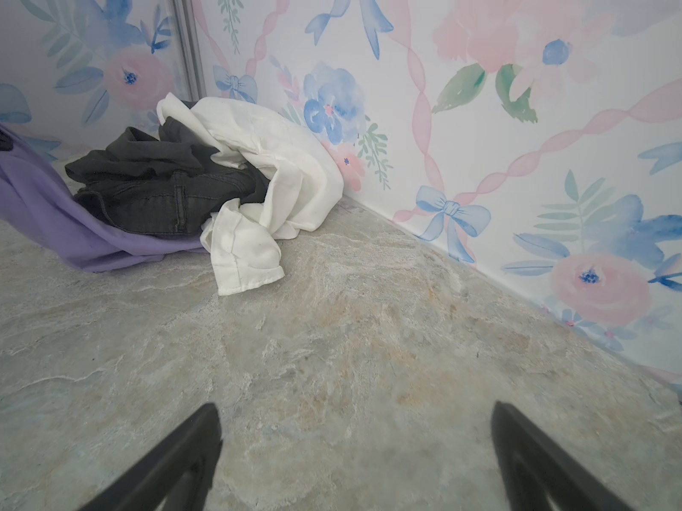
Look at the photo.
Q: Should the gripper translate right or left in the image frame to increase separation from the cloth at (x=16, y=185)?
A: right
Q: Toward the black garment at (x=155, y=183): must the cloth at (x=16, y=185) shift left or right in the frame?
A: right
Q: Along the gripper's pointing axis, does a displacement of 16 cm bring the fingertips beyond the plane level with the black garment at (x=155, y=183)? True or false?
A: False.
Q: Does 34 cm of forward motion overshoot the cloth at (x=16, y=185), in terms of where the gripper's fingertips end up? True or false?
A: True.
